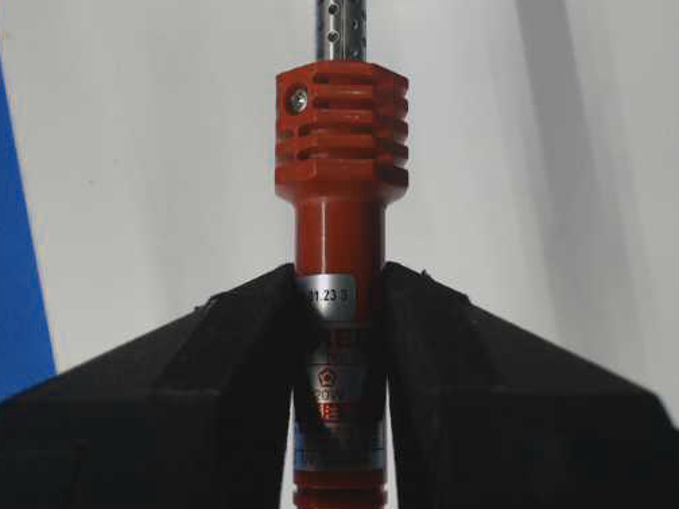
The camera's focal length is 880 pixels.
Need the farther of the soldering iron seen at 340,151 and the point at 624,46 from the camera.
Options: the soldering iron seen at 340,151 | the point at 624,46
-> the point at 624,46
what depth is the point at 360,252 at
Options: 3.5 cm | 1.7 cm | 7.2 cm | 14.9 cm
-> 14.9 cm
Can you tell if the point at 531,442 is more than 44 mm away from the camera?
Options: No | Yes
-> Yes
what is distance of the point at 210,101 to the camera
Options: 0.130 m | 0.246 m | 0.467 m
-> 0.246 m
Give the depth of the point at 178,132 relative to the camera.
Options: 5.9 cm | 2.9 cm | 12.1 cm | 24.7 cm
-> 24.7 cm
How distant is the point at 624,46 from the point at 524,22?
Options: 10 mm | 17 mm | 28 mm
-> 28 mm
